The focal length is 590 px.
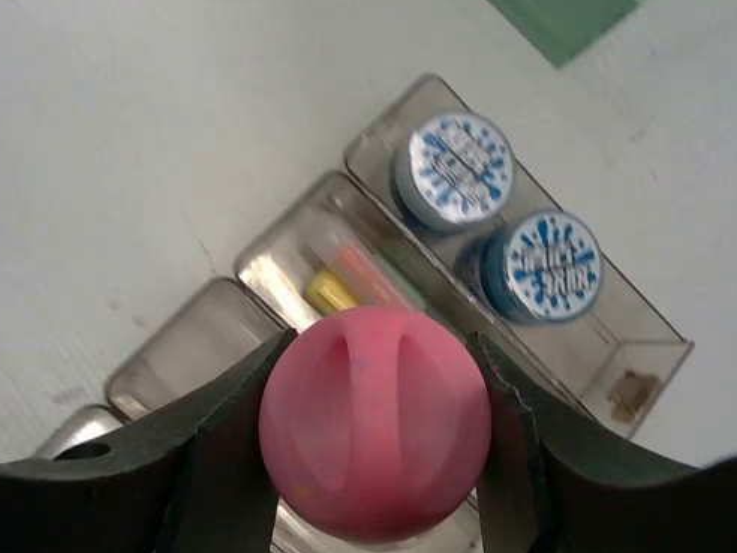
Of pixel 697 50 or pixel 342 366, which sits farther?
pixel 697 50

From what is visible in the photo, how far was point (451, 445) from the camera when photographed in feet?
0.32

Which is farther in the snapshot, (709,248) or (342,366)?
(709,248)

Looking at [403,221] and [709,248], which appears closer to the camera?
[403,221]

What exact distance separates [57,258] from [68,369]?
0.06 metres

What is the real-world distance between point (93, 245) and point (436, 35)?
0.25 meters

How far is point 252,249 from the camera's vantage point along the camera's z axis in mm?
348

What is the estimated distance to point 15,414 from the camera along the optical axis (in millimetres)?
312

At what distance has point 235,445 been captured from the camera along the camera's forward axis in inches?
3.63

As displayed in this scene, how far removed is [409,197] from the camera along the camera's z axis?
1.012 feet

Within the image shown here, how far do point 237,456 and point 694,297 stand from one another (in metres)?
0.42

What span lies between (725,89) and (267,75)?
0.36m

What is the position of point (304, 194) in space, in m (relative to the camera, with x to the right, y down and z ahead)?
(-0.038, -0.050, 0.359)

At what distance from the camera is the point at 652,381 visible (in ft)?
1.16

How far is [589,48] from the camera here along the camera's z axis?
419mm

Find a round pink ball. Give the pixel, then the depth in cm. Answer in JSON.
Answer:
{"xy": [375, 436], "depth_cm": 9.4}

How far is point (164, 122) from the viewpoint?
0.34 m

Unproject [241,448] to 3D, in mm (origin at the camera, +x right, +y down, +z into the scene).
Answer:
(-20, 27, 95)
